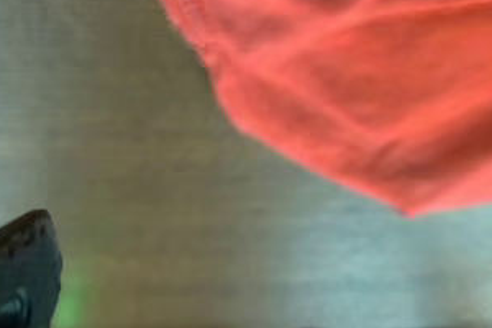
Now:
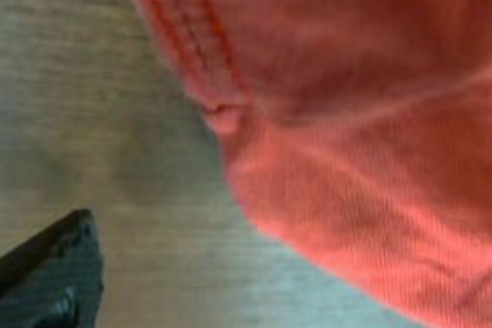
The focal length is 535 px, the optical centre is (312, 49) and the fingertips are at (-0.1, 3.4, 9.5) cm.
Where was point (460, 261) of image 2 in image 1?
[364, 140]
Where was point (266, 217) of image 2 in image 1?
[242, 117]
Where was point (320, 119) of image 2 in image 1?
[262, 50]
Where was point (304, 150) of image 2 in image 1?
[257, 71]
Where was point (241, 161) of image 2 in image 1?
[222, 80]
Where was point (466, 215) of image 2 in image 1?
[362, 110]
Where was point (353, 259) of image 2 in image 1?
[300, 144]
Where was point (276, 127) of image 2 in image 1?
[238, 56]
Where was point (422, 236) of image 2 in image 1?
[338, 125]
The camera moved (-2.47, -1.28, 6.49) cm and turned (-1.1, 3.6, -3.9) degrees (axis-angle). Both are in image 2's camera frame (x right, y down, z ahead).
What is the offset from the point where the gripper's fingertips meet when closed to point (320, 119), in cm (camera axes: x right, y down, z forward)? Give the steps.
Match in image 1: (262, 50)
Lens distortion: small
Corrected for the turn = (262, 50) rotated by (1.1, -3.6, 3.9) degrees = (228, 35)
Shift in x = 228 − 320 = -92 px
Pixels from centre = 228 − 312 = -84 px
Depth = (focal length × move right − pixels from centre × move ahead) ÷ shift = (535 × (-2.47) − (-84) × 6.49) ÷ (-92) = (-1321.45 − (-545.16)) ÷ (-92) = -776.29 ÷ (-92) = 8.4 cm
Right of the camera = (x − centre x) × depth ÷ focal length = (320 − 312) × 8.4 ÷ 535 = 0.1 cm
Down from the camera = (y − centre y) × depth ÷ focal length = (119 − 49) × 8.4 ÷ 535 = 1.1 cm
From the fingertips = (right, down, depth) − fingertips = (0.1, 1.1, 8.4) − (-0.1, 3.4, 9.5) = (0.2, -2.3, -1.1) cm
Between the fingers? no
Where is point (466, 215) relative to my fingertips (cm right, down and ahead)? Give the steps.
Match in image 1: (362, 110)
Lens distortion: small
Corrected for the turn = (362, 110) rotated by (1.1, -3.6, 3.9) degrees = (324, 102)
Shift in x = 324 − 466 = -142 px
Pixels from centre = 324 − 312 = 12 px
Depth = (focal length × move right − pixels from centre × move ahead) ÷ shift = (535 × (-2.47) − 12 × 6.49) ÷ (-142) = (-1321.45 − 77.88) ÷ (-142) = -1399.33 ÷ (-142) = 9.9 cm
Right of the camera = (x − centre x) × depth ÷ focal length = (466 − 312) × 9.9 ÷ 535 = 2.8 cm
Down from the camera = (y − centre y) × depth ÷ focal length = (215 − 49) × 9.9 ÷ 535 = 3.1 cm
From the fingertips = (right, down, depth) − fingertips = (2.8, 3.1, 9.9) − (-0.1, 3.4, 9.5) = (2.9, -0.3, 0.4) cm
Between the fingers? maybe
